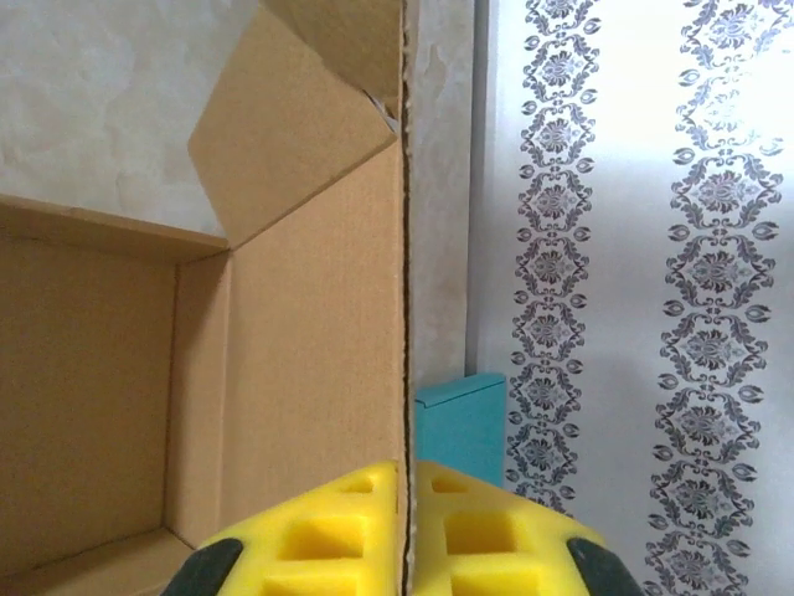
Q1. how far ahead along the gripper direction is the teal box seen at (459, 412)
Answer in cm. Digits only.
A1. 27.5

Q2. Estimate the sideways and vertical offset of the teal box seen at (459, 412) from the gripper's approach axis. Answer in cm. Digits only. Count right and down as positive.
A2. [5.5, 20.1]

